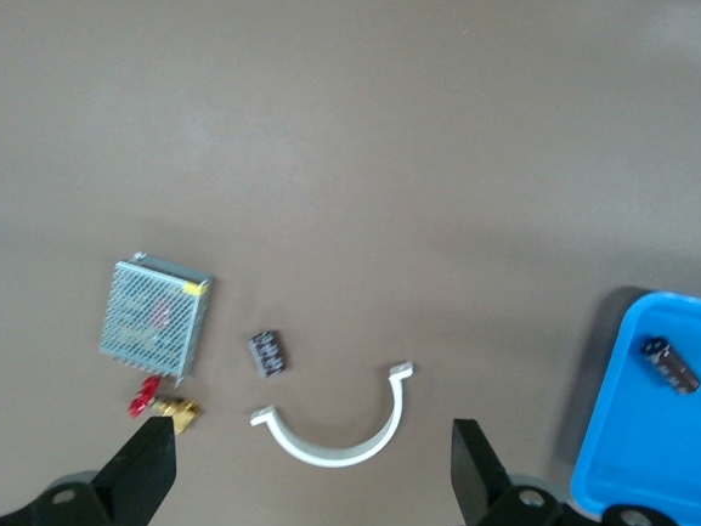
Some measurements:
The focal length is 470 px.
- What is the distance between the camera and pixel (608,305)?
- Approx. 20.8 in
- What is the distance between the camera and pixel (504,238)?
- Approx. 20.6 in
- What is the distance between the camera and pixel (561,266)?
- Approx. 20.6 in
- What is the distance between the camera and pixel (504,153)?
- Approx. 20.1 in
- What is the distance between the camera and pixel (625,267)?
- Approx. 20.5 in
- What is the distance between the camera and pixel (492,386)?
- Approx. 21.6 in
